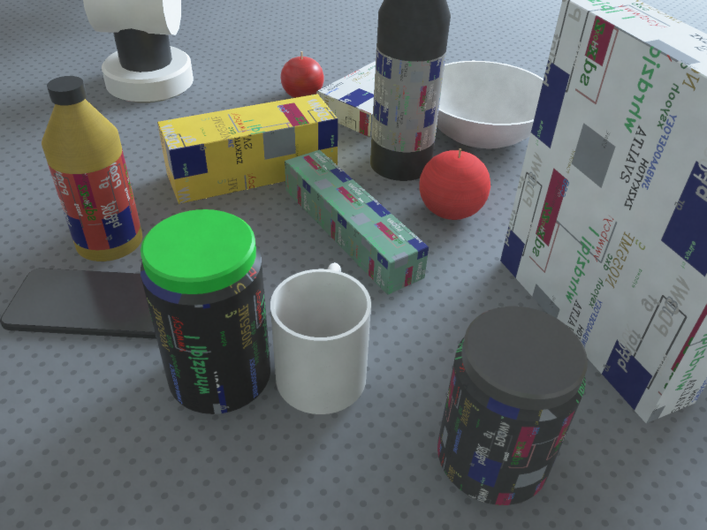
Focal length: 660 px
Need to know if pixel (86, 449) is further from the camera than the box seen at (244, 145). (Y/N) N
between the mug seen at (321, 360) and the bowl seen at (488, 103) which is further from camera bowl
Looking at this photo, is the phone seen at (80, 304) or pixel (250, 312) farther from where the picture was taken? phone seen at (80, 304)
